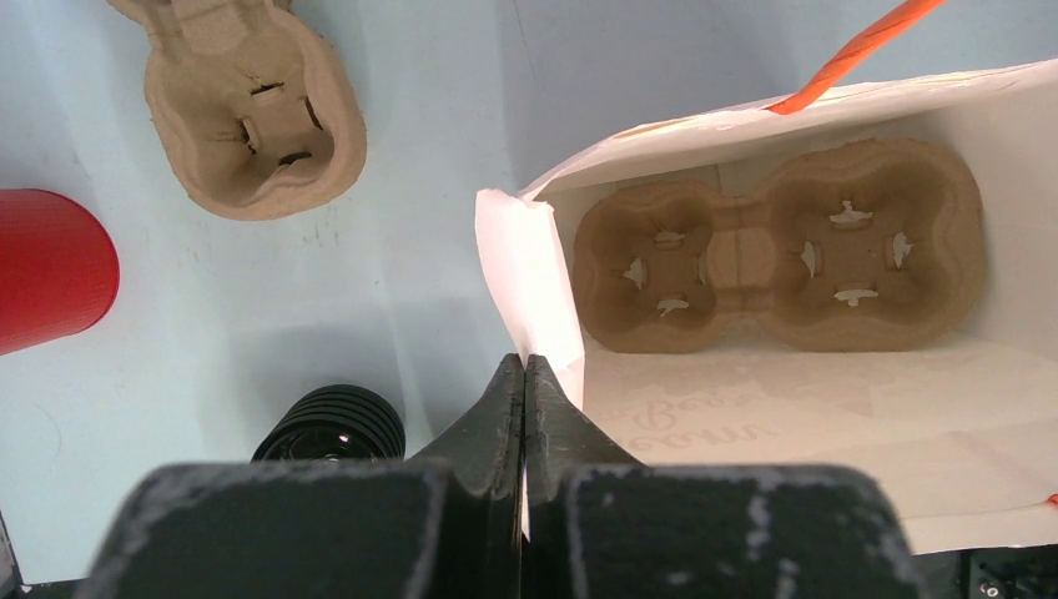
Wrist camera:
- the brown pulp cup carrier seen at (839, 256) z distance from camera: 273 millimeters.
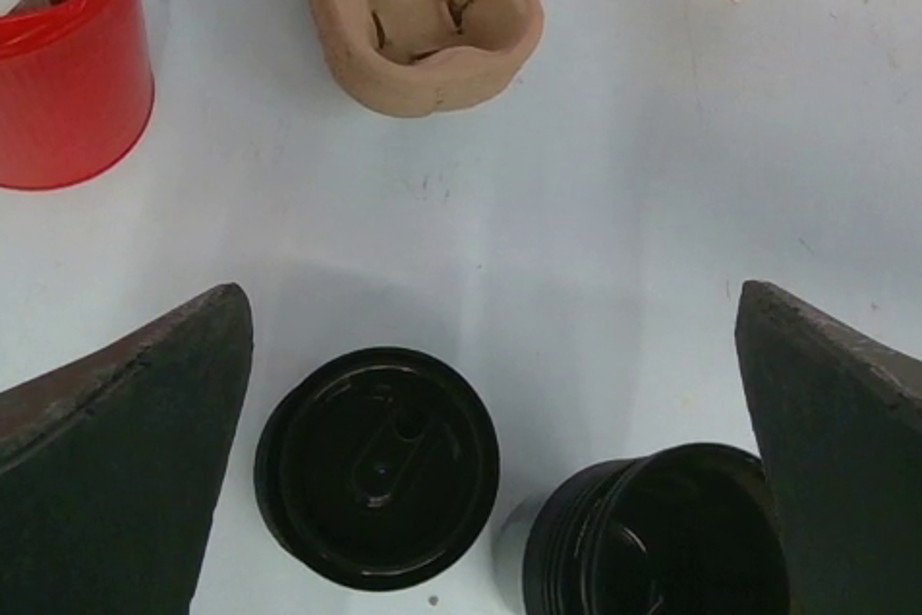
- the brown pulp cup carrier z distance from camera: 455 millimeters.
